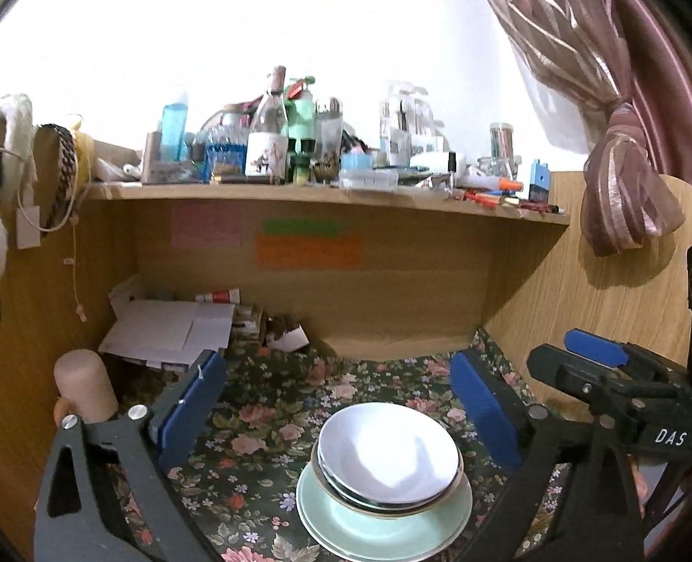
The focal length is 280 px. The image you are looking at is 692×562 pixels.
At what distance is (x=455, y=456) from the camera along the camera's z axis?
0.235m

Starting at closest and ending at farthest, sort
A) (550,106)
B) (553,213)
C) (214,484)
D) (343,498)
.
(343,498) → (214,484) → (553,213) → (550,106)

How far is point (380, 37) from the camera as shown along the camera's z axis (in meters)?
0.437

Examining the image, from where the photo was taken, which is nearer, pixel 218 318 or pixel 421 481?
pixel 421 481

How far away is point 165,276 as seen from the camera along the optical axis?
0.482m

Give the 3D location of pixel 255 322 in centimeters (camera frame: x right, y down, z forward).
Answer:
(-15.1, 7.0, 45.5)

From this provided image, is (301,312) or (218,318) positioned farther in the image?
(301,312)

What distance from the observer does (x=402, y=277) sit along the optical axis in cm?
57.3

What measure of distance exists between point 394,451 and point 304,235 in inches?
15.43

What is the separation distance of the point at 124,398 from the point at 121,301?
0.179 metres

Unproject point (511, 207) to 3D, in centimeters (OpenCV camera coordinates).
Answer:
(23.3, -10.1, 33.7)

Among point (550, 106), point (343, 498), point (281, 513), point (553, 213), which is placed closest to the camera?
point (343, 498)

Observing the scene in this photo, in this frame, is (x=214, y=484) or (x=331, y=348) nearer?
(x=214, y=484)

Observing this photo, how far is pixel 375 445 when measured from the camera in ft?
0.930

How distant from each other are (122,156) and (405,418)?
1.975ft

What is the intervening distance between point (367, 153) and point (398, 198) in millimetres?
180

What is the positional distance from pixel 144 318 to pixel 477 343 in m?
0.699

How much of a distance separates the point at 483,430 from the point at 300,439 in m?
0.348

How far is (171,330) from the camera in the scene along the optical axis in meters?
0.362

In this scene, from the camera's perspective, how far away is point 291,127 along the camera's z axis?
398 millimetres

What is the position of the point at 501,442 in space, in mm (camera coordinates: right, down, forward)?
(47, 48, 65)

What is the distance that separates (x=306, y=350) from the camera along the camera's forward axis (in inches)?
20.46

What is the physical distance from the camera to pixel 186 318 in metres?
0.389
